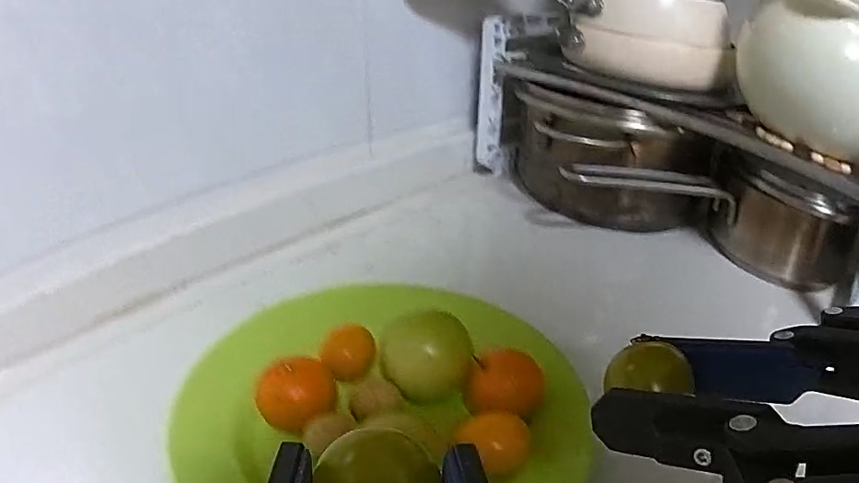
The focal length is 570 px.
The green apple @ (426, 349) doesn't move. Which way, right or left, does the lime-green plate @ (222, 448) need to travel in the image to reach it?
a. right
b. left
a

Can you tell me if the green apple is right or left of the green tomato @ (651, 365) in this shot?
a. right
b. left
b

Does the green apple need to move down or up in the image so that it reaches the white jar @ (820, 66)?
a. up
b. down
a

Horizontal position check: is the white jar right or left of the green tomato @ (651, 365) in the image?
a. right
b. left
a

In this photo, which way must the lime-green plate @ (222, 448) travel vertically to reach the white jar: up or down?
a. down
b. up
b

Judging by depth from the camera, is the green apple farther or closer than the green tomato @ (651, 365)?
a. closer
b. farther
b

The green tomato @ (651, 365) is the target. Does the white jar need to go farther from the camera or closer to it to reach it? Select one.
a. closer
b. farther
a

